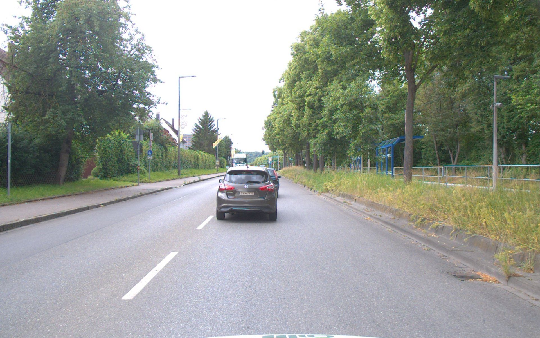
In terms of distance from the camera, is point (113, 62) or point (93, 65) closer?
point (93, 65)

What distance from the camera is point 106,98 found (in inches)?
1020

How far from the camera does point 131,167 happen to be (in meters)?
40.1

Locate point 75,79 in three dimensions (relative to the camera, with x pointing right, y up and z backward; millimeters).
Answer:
(-9601, 4011, -21951)

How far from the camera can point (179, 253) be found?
8083 millimetres

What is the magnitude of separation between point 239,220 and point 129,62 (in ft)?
54.3

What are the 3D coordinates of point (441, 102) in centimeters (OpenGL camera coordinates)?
(1970, 710, -5334)

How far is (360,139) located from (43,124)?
17.0 m

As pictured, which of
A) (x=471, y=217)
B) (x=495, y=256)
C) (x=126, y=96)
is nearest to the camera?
(x=495, y=256)

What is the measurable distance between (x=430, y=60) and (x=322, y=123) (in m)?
22.0

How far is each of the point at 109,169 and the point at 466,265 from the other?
115ft

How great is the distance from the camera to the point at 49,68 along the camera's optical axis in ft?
83.1

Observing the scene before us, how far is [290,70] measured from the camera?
48.5 metres

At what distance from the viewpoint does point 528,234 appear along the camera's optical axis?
6.81 meters

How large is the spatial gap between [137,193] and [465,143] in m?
36.0

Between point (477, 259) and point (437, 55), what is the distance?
5365 mm

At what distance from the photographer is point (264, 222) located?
1297 centimetres

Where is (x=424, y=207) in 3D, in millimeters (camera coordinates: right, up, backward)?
(3726, -984, -11295)

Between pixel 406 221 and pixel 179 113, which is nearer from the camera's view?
pixel 406 221

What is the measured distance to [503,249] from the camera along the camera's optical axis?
22.9ft

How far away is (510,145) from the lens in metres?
37.1

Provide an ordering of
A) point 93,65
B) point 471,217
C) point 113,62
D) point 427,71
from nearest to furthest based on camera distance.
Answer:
point 471,217
point 427,71
point 93,65
point 113,62

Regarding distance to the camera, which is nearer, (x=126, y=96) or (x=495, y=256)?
(x=495, y=256)
